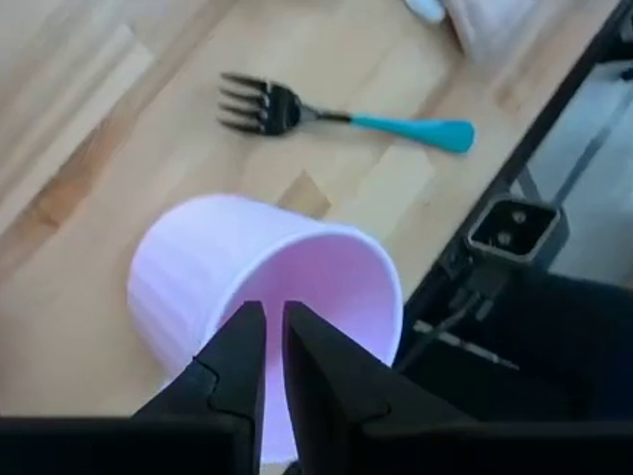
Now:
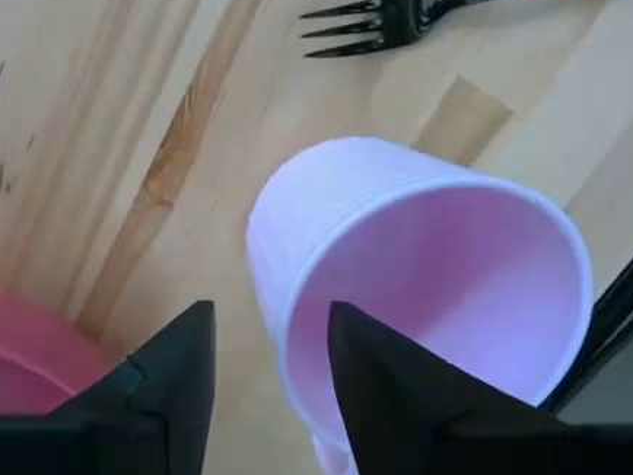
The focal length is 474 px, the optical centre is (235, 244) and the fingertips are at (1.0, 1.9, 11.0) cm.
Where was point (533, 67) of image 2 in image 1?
[346, 176]
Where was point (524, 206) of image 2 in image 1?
[369, 253]
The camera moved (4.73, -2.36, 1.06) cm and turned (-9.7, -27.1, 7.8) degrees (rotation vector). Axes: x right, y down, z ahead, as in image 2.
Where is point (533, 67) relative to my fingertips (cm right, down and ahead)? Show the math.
Same point in image 1: (346, 176)
Lens distortion: small
With the camera's turn undone = (346, 176) rotated by (9.7, 27.1, -7.8) degrees = (629, 20)
Parallax in x = 629 - 533 = 96 px
Pixels from centre = 629 - 235 = 394 px
Depth = (focal length * move right - pixels from centre * move ahead) / parallax = (474 * 4.73 - 394 * 1.06) / 96 = (2242.02 - 417.64) / 96 = 1824.38 / 96 = 19.0 cm
Right of the camera: about 12.1 cm
Down from the camera: about -7.2 cm
Offset = (right, down, depth) - fingertips = (12.1, -7.2, 19.0) - (1.0, 1.9, 11.0) = (11.1, -9.1, 8.0) cm
Is that point where the fingertips would close? no
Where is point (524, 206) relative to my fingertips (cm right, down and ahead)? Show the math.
Same point in image 1: (369, 253)
Lens distortion: small
With the camera's turn undone = (369, 253) rotated by (9.7, 27.1, -7.8) degrees = (674, 117)
Parallax in x = 674 - 524 = 150 px
Pixels from centre = 674 - 235 = 439 px
Depth = (focal length * move right - pixels from centre * move ahead) / parallax = (474 * 4.73 - 439 * 1.06) / 150 = (2242.02 - 465.34) / 150 = 1776.68 / 150 = 11.8 cm
Right of the camera = (x - centre x) * depth / focal length = (524 - 235) * 11.8 / 474 = 7.2 cm
Down from the camera = (y - centre y) * depth / focal length = (206 - 244) * 11.8 / 474 = -0.9 cm
Offset = (right, down, depth) - fingertips = (7.2, -0.9, 11.8) - (1.0, 1.9, 11.0) = (6.2, -2.8, 0.8) cm
Is that point where the fingertips would close? no
